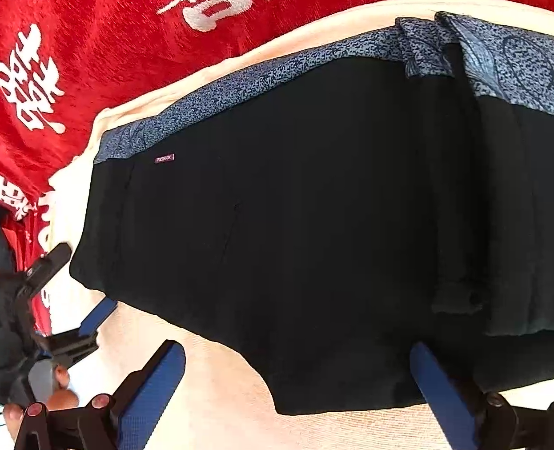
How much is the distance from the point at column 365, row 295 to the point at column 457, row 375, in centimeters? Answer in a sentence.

A straight line from the point at column 365, row 295 to the point at column 457, row 375 would be 5.7 cm long.

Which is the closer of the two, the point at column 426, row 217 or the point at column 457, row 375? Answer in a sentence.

Measured from the camera, the closer of the point at column 426, row 217 and the point at column 457, row 375 is the point at column 457, row 375.

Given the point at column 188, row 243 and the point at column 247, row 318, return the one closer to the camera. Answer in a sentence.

Between the point at column 188, row 243 and the point at column 247, row 318, the lens is nearest to the point at column 247, row 318.

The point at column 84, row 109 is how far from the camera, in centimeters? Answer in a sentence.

The point at column 84, row 109 has a depth from the camera of 28.0 cm.

